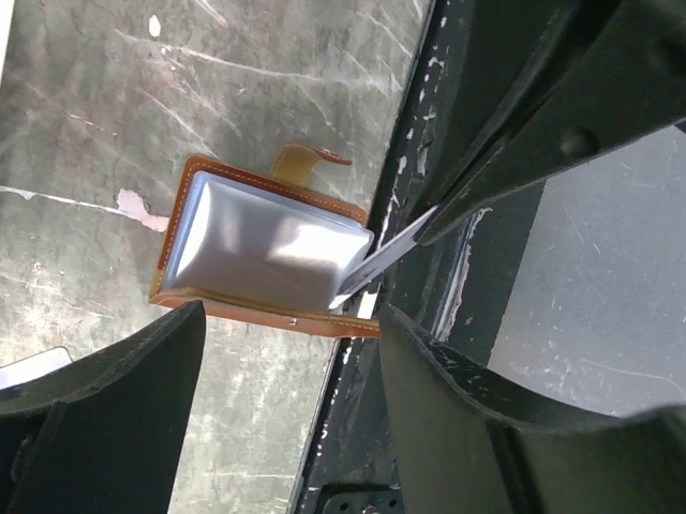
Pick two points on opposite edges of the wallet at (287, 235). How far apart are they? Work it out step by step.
True size ≈ 10.3 cm
Opposite edges: (171, 214), (366, 250)
Size in pixels = √((366 - 171)² + (250 - 214)²) = 198 px
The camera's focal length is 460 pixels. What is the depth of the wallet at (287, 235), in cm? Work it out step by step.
Distance = focal length × true size / size in pixels = 460 × 10.3 / 198 = 23.9 cm
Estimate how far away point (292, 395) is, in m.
0.279
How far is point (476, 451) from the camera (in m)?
0.062
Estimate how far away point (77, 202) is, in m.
0.208
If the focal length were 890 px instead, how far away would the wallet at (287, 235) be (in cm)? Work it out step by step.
Distance = focal length × true size / size in pixels = 890 × 10.3 / 198 = 46.3 cm
